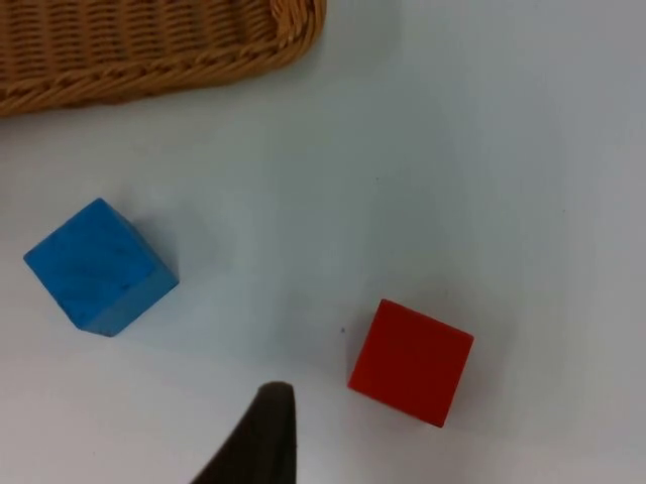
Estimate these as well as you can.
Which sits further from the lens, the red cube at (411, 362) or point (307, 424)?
Point (307, 424).
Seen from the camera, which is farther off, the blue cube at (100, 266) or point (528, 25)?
Point (528, 25).
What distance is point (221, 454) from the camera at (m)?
0.085 metres.
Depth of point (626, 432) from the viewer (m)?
0.331 metres.
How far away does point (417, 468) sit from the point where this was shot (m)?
0.330 metres.
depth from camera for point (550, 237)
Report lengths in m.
0.356 metres.
